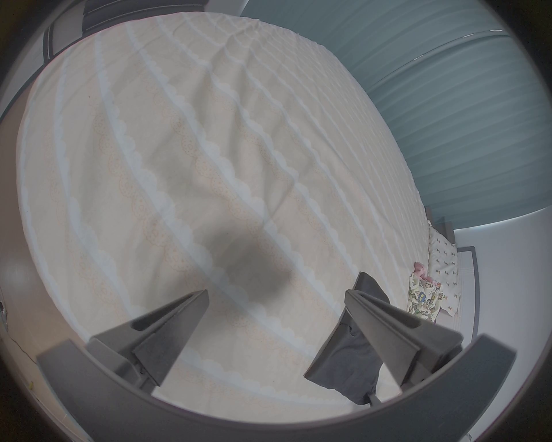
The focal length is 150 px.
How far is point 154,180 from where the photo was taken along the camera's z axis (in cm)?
11.0

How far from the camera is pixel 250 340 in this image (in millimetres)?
131

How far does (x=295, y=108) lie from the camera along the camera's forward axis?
0.236m

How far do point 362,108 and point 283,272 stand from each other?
2.448 ft

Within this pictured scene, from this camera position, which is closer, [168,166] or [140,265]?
[140,265]

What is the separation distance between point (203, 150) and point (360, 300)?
0.615 ft

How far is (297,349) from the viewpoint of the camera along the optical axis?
15.8 cm

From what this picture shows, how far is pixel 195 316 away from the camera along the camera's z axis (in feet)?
0.252

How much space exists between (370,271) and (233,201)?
0.975ft

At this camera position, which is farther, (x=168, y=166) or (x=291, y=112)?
(x=291, y=112)

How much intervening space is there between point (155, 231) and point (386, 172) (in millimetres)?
639

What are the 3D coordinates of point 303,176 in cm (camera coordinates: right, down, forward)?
(4.1, -6.5, 21.1)

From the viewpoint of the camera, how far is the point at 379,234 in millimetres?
316

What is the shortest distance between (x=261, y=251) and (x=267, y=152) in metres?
0.126

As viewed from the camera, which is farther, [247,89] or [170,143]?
[247,89]

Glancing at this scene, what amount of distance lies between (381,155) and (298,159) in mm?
467

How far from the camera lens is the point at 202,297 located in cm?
8.7

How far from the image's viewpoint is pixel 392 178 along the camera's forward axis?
1.582ft

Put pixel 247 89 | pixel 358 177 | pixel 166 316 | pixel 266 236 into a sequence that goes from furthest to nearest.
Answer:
pixel 358 177
pixel 247 89
pixel 266 236
pixel 166 316

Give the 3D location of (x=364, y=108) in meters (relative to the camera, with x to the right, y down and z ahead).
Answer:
(0.405, -0.514, 0.517)

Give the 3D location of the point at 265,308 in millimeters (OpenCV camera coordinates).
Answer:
(-11, 95, 149)

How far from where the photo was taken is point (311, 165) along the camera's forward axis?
0.225m

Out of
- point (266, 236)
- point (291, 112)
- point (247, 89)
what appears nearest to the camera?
point (266, 236)
